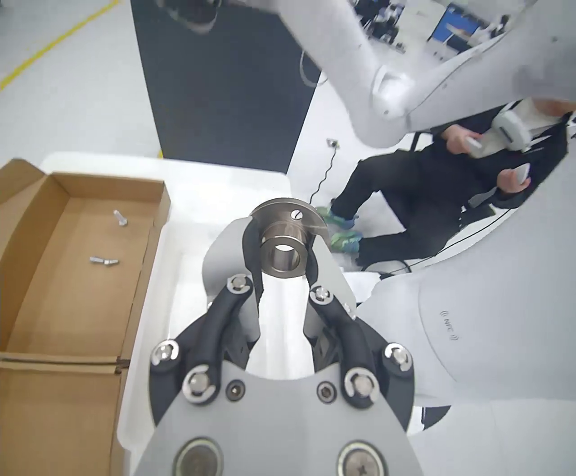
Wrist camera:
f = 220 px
Question: Less than 50 centimetres from the camera: is that where the seated person located at 431,198 is? Answer yes or no.
Answer: No

Question: Let me know the depth of point 186,279.
Answer: Approx. 40.3 centimetres

Question: Hey, which is nearer the camera, point 155,104 or point 346,296?
Answer: Point 346,296

Question: the camera and point 436,21 less than 200 centimetres apart? Answer yes or no.
Answer: No

Question: Is point 99,57 at a shallower depth than point 191,53? Answer yes or no.
Answer: No

Question: depth of point 281,359
Answer: Approx. 37.2 centimetres

